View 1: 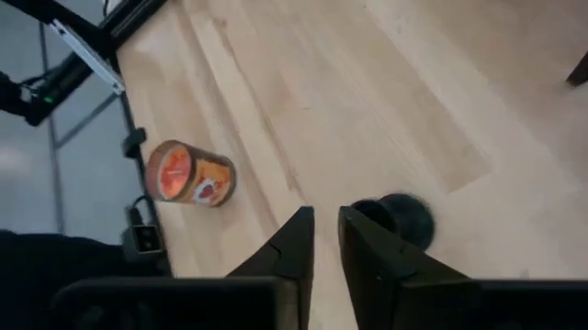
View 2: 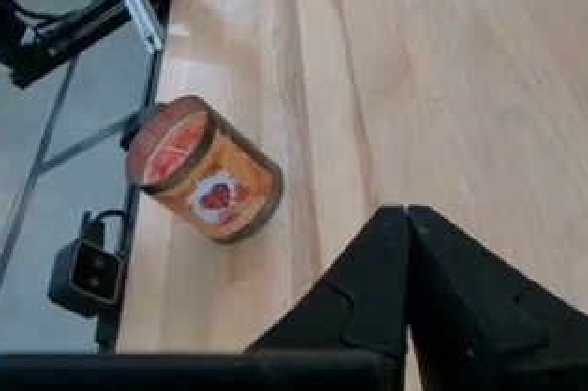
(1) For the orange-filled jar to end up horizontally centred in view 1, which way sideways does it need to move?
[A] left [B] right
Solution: [B]
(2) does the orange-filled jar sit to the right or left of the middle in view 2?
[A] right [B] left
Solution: [B]
